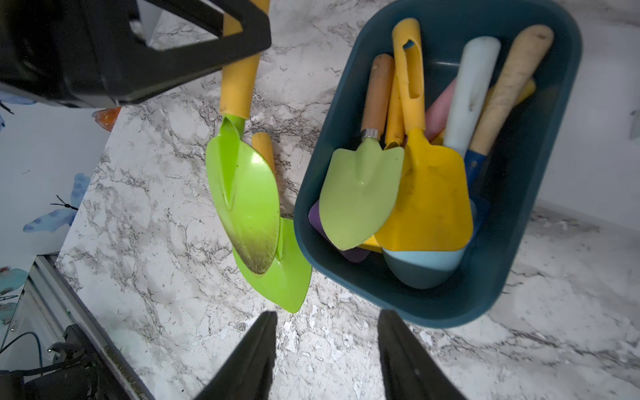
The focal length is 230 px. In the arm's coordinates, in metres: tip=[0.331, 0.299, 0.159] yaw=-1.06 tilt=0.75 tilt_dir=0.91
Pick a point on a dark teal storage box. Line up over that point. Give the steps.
Dark teal storage box: pixel (445, 306)
Where the gripper would land: (359, 293)
Offset right in the picture ≈ 0.061 m
Offset up in the picture ≈ -0.008 m
Picture right, in the arm's axes = (cos(yaw), sin(yaw)) = (cos(-1.06), sin(-1.06)) = (0.489, -0.872)
Picture up, in the arm's axes = (-sin(yaw), cos(yaw)) = (0.872, 0.489)
Move = offset right * picture right + offset up * picture up = 0.061 * (0.489, -0.872) + (-0.008) * (0.872, 0.489) = (0.023, -0.057) m
Goal = tip + move = (0.331, 0.299) + (0.023, -0.057) = (0.354, 0.242) m
Length of the move = sqrt(0.023^2 + (-0.057)^2) = 0.061 m
Lined up already (within 0.02 m)? 0.061 >= 0.02, so no
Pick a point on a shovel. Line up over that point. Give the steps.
Shovel: pixel (243, 186)
Where the gripper would land: (359, 293)
Offset right in the picture ≈ -0.069 m
Offset up in the picture ≈ 0.070 m
Picture right, in the arm's axes = (cos(yaw), sin(yaw)) = (cos(-1.06), sin(-1.06)) = (0.489, -0.872)
Picture up, in the arm's axes = (-sin(yaw), cos(yaw)) = (0.872, 0.489)
Move = offset right * picture right + offset up * picture up = -0.069 * (0.489, -0.872) + 0.070 * (0.872, 0.489) = (0.027, 0.094) m
Goal = tip + move = (0.331, 0.299) + (0.027, 0.094) = (0.358, 0.393) m
Length of the move = sqrt(0.027^2 + 0.094^2) = 0.098 m
Lined up already (within 0.02 m)? 0.098 >= 0.02, so no
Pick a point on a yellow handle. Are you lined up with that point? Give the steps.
Yellow handle: pixel (407, 42)
Where the gripper would land: (359, 293)
Offset right in the picture ≈ 0.049 m
Offset up in the picture ≈ 0.209 m
Picture right, in the arm's axes = (cos(yaw), sin(yaw)) = (cos(-1.06), sin(-1.06)) = (0.489, -0.872)
Picture up, in the arm's axes = (-sin(yaw), cos(yaw)) = (0.872, 0.489)
Move = offset right * picture right + offset up * picture up = 0.049 * (0.489, -0.872) + 0.209 * (0.872, 0.489) = (0.206, 0.059) m
Goal = tip + move = (0.331, 0.299) + (0.206, 0.059) = (0.537, 0.358) m
Length of the move = sqrt(0.206^2 + 0.059^2) = 0.214 m
Lined up (within 0.02 m)? 0.214 >= 0.02, so no
